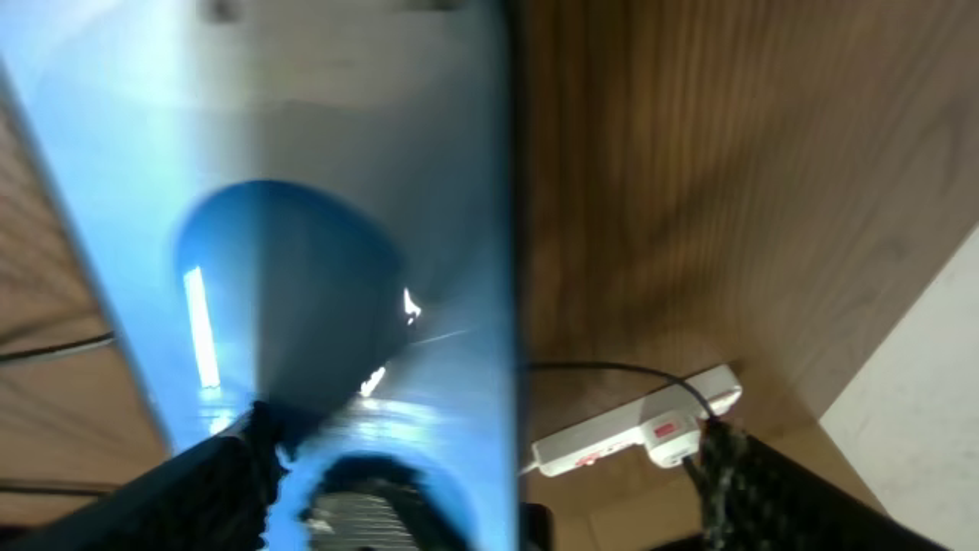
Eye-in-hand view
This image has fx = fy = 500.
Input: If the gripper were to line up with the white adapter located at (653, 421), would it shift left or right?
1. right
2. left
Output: 1.
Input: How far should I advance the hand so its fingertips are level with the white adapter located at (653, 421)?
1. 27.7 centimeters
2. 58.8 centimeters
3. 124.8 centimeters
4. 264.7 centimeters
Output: 1.
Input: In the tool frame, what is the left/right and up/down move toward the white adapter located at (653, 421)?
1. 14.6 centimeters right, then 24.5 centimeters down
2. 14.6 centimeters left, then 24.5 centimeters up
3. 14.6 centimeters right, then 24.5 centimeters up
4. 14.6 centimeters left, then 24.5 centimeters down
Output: 1.
